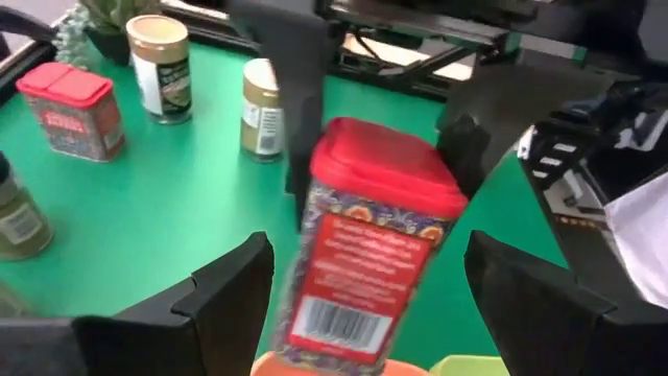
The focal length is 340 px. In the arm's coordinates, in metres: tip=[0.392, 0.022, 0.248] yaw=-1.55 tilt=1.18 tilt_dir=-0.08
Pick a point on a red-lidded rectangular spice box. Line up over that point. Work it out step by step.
Red-lidded rectangular spice box: pixel (367, 245)
Spot straight below the gripper: (368, 250)
Gap right in the image: about -0.002 m
Gap up in the image: about -0.005 m
Image right, in the arm's axes = (cos(yaw), sin(yaw)) = (cos(-1.55), sin(-1.55)) = (0.021, -1.000)
Image up, in the arm's axes = (-sin(yaw), cos(yaw)) = (1.000, 0.021)
Move = gap right * image right + gap up * image up = -0.002 * (0.021, -1.000) + (-0.005) * (1.000, 0.021) = (-0.005, 0.002) m
Target = tip + move = (0.392, 0.022) + (-0.005, 0.002) = (0.387, 0.024) m
Distance to move = sqrt((-0.005)^2 + 0.002^2) = 0.005 m
Lined up before moving (within 0.02 m)? 0.005 < 0.02, so yes
